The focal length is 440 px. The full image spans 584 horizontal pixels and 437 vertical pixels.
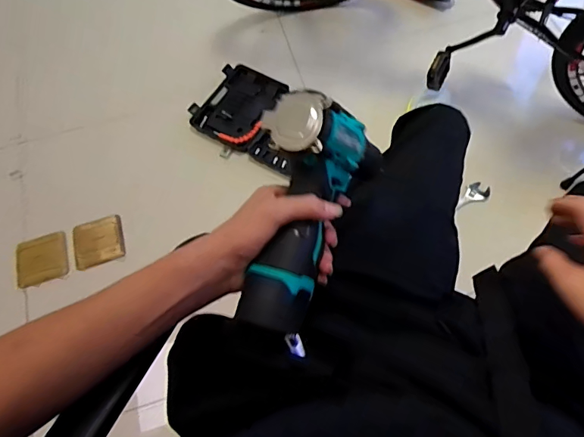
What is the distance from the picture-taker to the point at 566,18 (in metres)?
0.922

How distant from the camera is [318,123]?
0.352 m

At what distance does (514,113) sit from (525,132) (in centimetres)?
7.0

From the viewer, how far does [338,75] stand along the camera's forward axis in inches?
53.79

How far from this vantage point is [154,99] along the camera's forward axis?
5.085ft

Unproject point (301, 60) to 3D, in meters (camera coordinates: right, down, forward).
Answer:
(0.034, -0.483, 1.344)

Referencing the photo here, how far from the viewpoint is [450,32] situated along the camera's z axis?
52.87 inches

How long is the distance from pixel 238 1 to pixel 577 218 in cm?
119.8

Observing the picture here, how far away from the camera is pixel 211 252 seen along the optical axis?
354 mm

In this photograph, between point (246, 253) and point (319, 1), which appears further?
point (319, 1)

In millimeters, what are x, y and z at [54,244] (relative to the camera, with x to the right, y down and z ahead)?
(-549, 60, 1103)

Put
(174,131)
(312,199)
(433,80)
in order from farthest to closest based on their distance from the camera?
(174,131)
(433,80)
(312,199)

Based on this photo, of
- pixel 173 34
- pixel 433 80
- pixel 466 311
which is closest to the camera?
pixel 466 311

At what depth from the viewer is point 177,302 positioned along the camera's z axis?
360mm

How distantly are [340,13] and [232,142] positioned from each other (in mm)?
551

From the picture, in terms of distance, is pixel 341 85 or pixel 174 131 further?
pixel 174 131

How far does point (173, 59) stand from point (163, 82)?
8.4 centimetres

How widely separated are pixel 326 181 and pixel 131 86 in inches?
48.93

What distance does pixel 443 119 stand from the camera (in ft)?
2.129

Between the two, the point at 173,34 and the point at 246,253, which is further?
the point at 173,34

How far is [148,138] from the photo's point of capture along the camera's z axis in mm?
1599

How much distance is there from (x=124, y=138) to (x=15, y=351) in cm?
127.9

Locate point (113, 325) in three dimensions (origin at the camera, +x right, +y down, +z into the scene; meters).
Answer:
(-0.132, 0.080, 0.349)
